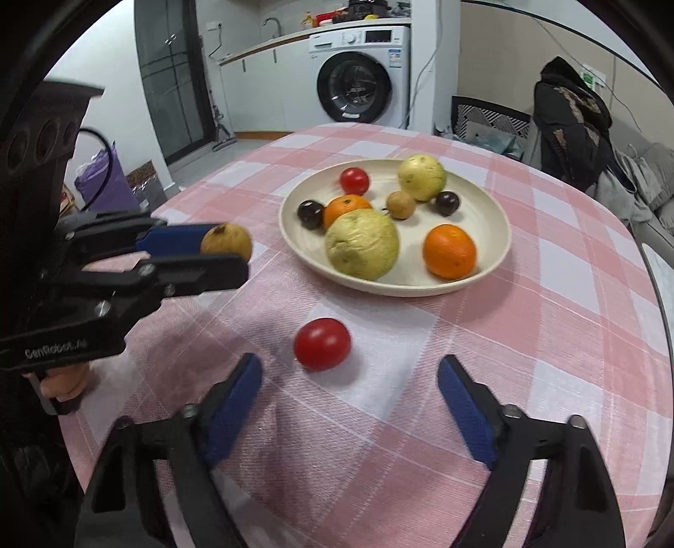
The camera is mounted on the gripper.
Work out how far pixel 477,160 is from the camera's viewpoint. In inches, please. Somewhere near 13.4 in.
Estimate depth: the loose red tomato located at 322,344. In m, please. About 0.125 m from the camera.
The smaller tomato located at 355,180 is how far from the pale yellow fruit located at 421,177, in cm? Approximately 6.4 cm.
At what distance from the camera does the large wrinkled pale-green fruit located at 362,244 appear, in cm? Roughly 14.2 cm from the viewpoint.
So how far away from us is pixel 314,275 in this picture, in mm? The camera is 191 mm from pixel 314,275.
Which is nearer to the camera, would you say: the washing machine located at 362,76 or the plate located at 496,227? That's the plate.
